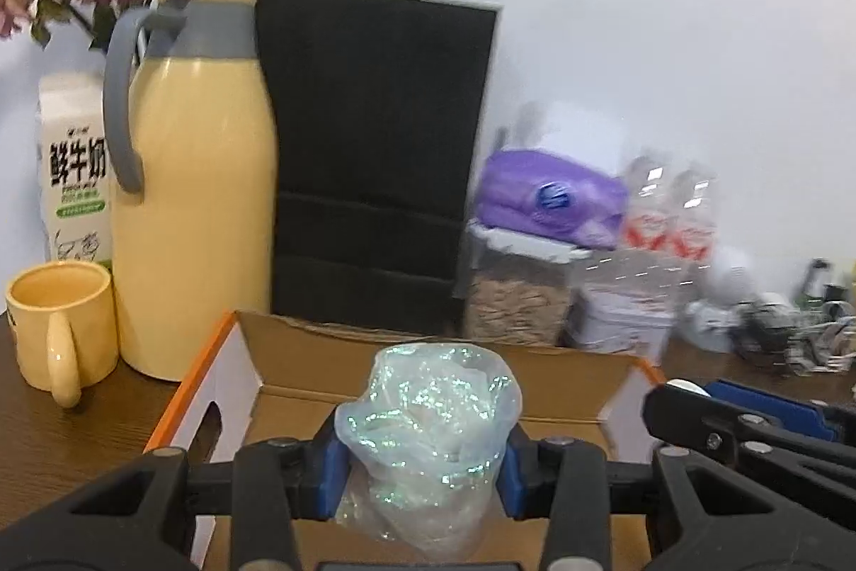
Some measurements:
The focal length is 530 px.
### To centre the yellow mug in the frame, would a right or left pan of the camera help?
Left

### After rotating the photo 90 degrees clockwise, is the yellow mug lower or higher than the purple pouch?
Higher

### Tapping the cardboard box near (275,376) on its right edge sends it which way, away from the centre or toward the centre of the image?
Away from the centre

